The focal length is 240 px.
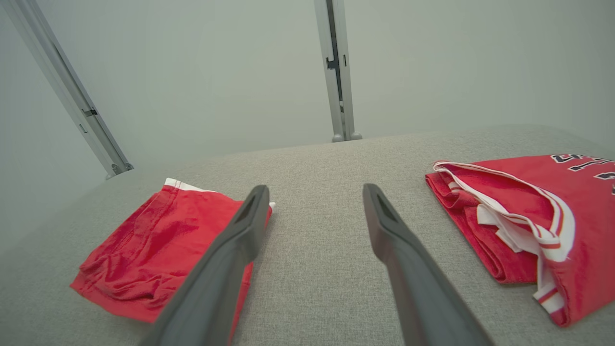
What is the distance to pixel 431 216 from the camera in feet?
0.889

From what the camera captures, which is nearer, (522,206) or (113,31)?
(522,206)

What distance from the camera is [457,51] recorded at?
0.683 metres

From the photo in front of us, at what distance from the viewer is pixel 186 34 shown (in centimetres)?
77.9

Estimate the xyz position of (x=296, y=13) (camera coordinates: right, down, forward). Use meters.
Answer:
(-0.036, -0.487, 0.707)

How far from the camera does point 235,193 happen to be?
1.270 feet

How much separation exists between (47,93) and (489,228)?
1.247 metres

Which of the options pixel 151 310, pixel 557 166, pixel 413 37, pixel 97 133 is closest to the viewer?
pixel 151 310

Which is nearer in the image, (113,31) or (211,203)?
(211,203)

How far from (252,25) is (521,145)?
76.5 centimetres

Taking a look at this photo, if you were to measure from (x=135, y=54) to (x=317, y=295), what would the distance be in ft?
3.405

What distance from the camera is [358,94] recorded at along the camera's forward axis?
2.614 ft

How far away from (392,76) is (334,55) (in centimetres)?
19.5

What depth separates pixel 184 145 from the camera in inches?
39.76

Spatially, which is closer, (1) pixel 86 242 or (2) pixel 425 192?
(2) pixel 425 192

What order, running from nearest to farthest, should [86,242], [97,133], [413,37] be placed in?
[86,242] → [413,37] → [97,133]

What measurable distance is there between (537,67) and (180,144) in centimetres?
128.4

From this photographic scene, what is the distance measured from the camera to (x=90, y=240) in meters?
0.360

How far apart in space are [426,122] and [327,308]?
0.771 metres

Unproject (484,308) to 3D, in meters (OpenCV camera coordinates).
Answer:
(0.142, 0.109, 0.186)

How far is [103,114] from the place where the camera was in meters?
0.984

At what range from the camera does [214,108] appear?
905 millimetres

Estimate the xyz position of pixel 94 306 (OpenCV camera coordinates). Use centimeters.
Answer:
(-24.6, 15.3, 26.0)
